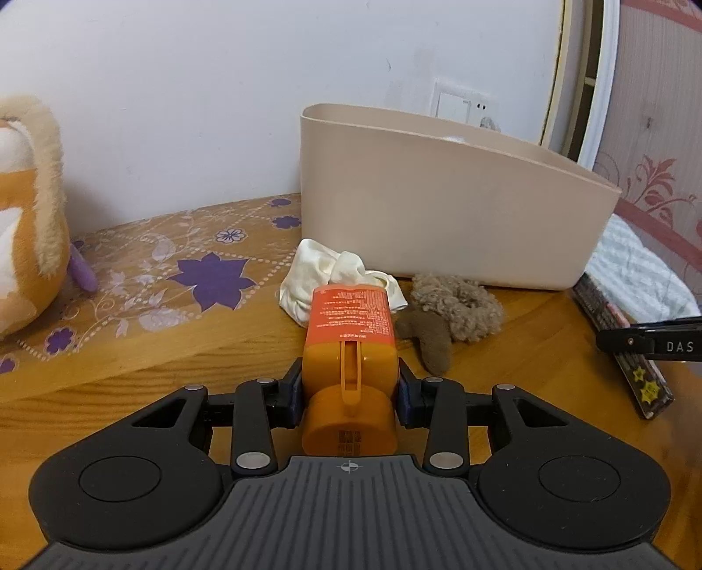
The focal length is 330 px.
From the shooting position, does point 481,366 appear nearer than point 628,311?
Yes

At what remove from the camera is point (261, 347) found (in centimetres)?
19.0

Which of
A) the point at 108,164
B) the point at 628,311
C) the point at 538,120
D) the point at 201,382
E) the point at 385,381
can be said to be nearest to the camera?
the point at 385,381

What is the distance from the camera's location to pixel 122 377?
152mm

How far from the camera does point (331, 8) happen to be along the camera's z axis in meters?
0.284

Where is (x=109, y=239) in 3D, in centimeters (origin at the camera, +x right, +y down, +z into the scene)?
(-25.2, -5.1, 27.3)

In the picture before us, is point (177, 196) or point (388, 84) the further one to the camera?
point (388, 84)

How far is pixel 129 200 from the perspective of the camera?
0.985 ft

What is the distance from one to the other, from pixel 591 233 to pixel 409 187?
17.8cm

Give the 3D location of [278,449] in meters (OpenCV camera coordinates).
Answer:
(-0.033, 0.074, 0.135)

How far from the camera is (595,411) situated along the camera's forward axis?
0.163 metres

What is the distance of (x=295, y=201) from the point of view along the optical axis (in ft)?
1.253

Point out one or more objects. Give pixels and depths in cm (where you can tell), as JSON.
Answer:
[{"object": "brown fuzzy scrunchie", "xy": [456, 307], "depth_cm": 20.4}, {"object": "beige container", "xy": [439, 211], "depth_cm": 21.5}, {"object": "plush toy", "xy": [26, 228]}, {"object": "flowered mat", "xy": [176, 263], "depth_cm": 25.0}, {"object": "white scrunchie", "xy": [316, 276]}, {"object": "orange bottle", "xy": [349, 347], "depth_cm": 11.7}]

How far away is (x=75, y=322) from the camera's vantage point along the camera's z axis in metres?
0.176

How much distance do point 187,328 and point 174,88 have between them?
257 mm

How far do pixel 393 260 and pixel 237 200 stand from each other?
0.765 feet

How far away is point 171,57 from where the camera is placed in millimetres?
238

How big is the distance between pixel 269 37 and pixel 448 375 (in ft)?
1.224
